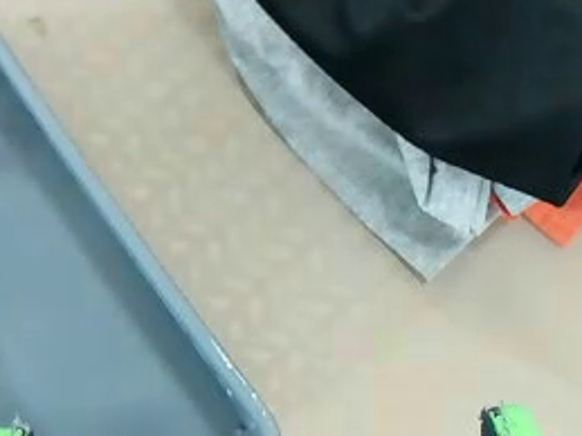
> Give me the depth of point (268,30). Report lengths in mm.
406 mm
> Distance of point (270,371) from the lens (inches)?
15.9 in
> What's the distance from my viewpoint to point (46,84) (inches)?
16.5 in
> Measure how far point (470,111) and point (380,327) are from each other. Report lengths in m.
0.136 m
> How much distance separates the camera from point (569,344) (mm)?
415 mm
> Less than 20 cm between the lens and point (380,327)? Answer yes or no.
no
